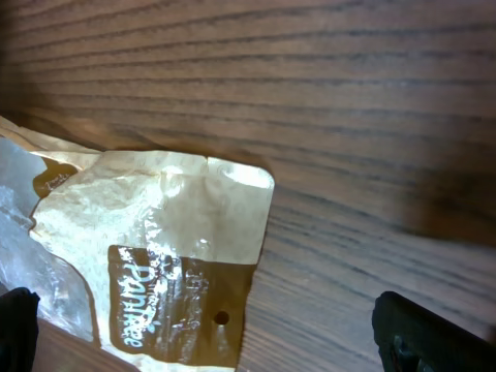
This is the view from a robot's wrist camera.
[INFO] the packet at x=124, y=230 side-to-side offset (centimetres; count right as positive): -3.8
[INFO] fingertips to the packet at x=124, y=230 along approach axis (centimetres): 5.0
